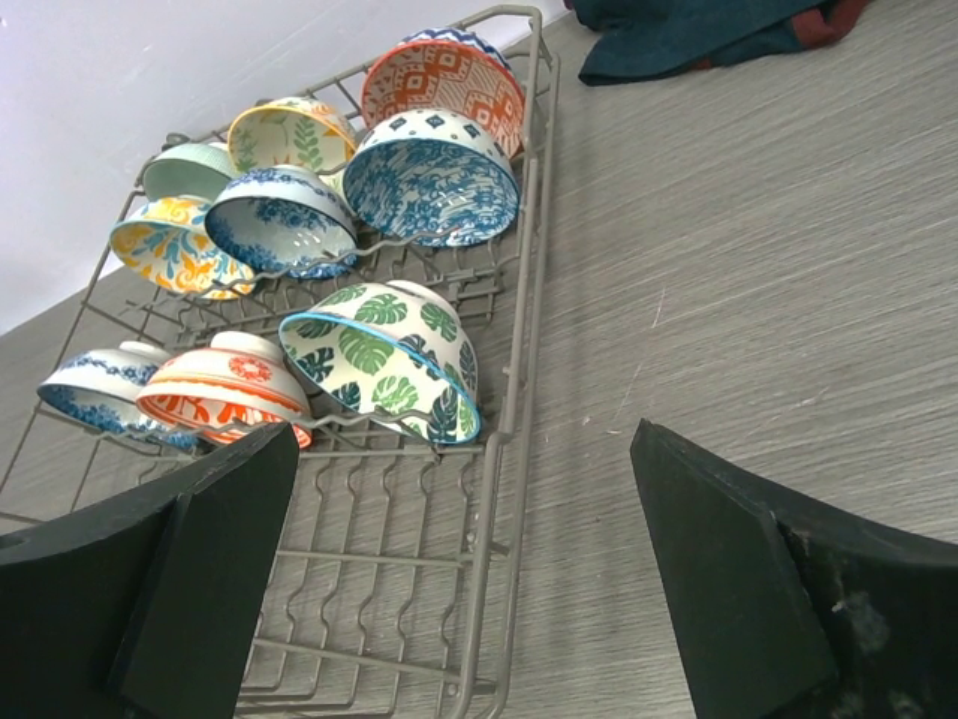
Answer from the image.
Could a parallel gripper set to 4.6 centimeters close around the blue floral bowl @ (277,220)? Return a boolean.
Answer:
false
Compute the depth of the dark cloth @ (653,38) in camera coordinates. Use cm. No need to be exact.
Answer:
43 centimeters
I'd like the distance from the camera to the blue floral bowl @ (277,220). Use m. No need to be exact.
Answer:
0.49 meters
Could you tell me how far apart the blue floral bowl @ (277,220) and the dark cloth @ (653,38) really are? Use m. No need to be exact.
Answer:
0.32 meters
